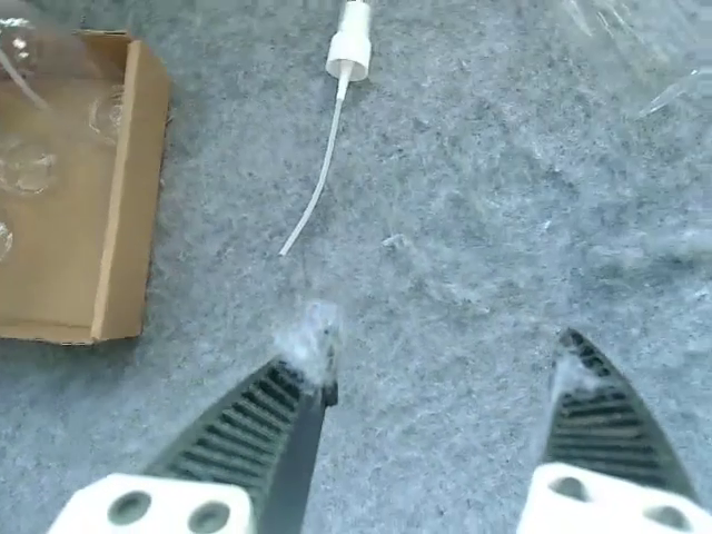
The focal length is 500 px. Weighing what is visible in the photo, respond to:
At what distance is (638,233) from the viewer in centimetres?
25.8

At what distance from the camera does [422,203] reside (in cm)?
27.0

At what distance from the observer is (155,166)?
27.7 centimetres

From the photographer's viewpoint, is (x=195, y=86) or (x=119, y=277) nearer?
(x=119, y=277)

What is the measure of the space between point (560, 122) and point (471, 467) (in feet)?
0.609

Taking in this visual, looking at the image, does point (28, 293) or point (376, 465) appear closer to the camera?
point (376, 465)

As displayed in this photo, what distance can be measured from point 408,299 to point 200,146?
0.146 m

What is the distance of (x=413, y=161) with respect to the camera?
273 millimetres

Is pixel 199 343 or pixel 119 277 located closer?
pixel 119 277

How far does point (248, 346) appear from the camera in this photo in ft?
0.899

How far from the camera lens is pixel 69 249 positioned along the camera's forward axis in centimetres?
28.7

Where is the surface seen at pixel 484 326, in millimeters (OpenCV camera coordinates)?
(67, 31, 262)

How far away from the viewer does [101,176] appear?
28.9 centimetres

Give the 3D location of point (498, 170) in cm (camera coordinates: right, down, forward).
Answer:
(7.6, -5.1, 26.8)

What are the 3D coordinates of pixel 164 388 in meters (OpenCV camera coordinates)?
(-0.105, 0.067, 0.277)

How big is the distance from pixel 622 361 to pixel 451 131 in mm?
147

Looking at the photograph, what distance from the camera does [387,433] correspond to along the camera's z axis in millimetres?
263

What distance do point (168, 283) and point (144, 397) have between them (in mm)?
64

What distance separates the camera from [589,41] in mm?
268

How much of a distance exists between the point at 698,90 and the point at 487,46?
111 millimetres

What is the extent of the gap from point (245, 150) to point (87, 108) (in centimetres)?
9.8
